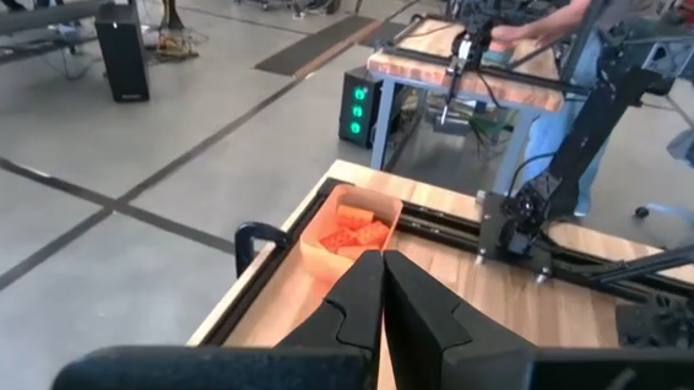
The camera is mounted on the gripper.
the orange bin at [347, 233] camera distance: 0.7 meters
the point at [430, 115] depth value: 2.9 meters
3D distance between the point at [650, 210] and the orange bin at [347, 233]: 2.6 meters
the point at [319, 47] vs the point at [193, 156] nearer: the point at [193, 156]
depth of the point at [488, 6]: 1.5 meters
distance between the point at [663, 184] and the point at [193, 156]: 3.2 meters
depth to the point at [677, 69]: 0.4 meters
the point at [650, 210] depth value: 2.4 meters
